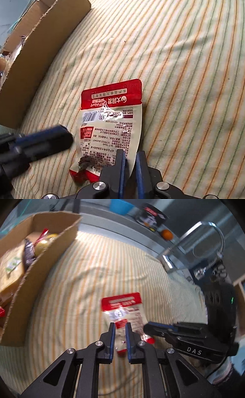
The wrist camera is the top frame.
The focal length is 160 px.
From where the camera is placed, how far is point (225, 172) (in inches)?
3.62

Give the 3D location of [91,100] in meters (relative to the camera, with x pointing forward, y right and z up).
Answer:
(0.159, -0.031, -0.001)

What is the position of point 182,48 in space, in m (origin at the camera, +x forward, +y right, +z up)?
(0.142, 0.058, 0.051)

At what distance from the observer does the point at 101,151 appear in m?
0.131

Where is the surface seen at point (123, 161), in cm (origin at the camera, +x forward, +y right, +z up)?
(10.2, 0.1, -4.2)

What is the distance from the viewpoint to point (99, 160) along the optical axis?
130mm

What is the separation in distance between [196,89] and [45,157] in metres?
0.135

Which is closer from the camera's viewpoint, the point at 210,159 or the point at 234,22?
the point at 210,159

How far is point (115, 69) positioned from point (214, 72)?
0.100m

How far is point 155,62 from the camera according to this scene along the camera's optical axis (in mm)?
149

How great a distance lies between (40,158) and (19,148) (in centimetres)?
1.9

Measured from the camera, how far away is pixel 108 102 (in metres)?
0.148

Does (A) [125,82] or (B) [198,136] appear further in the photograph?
(A) [125,82]

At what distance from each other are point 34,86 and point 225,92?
0.835ft

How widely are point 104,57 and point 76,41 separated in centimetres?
7.3

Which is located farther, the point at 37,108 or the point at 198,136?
the point at 37,108

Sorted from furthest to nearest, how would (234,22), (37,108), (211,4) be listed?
(37,108) > (211,4) > (234,22)

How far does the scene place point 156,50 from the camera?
0.154 m

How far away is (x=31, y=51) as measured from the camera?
0.197 metres

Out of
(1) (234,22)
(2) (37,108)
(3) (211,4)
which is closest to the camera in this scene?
(1) (234,22)

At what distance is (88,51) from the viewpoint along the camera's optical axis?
0.657ft

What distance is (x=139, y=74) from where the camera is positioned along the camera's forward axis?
152 mm

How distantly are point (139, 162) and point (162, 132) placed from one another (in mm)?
37
